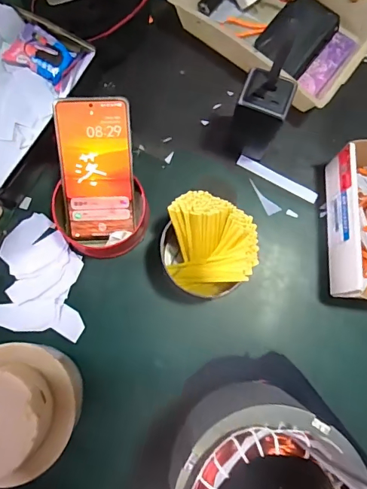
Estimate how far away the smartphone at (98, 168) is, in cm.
46.0
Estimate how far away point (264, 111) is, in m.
0.465
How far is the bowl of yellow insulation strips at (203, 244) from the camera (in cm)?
47.0
